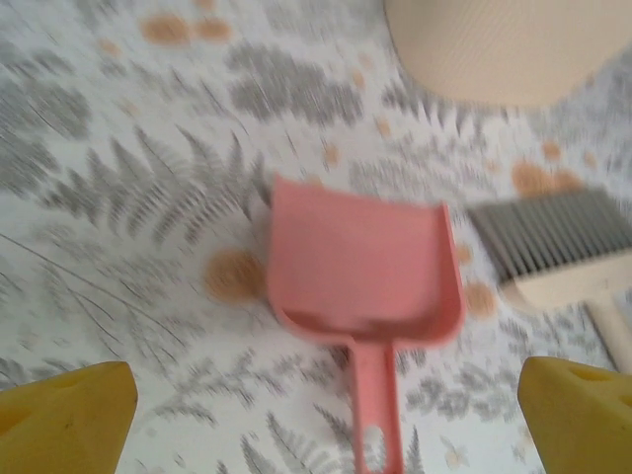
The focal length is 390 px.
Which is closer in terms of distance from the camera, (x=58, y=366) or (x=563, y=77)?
(x=58, y=366)

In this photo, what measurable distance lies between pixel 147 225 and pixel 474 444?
0.880ft

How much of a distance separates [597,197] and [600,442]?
378 millimetres

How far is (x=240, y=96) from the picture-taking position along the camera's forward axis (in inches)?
13.02

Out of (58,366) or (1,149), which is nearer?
(58,366)

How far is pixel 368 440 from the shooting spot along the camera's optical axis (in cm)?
24.2

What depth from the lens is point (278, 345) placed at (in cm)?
25.4

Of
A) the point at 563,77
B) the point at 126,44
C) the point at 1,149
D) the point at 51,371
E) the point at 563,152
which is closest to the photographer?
the point at 51,371

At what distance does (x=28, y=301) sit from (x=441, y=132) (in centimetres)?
35.2

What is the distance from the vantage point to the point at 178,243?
0.876 feet

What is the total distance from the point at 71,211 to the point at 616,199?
0.484 m

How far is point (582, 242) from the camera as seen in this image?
34.2cm

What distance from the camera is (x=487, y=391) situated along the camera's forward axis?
0.272 m

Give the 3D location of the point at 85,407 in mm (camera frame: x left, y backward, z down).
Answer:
(47, -77, 34)

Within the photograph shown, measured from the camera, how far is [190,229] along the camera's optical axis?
273mm

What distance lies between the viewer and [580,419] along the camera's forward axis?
7.7cm

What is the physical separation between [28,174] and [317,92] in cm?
23.6

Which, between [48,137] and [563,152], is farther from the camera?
[563,152]

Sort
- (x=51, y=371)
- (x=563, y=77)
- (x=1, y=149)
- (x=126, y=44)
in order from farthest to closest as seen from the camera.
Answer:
(x=563, y=77), (x=126, y=44), (x=1, y=149), (x=51, y=371)

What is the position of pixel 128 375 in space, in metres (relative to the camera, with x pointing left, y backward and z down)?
(0.047, -0.094, 0.034)

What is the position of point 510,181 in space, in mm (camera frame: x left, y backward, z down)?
(-179, -360, -53)

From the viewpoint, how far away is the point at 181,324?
0.246m

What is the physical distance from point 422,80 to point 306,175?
0.163 m
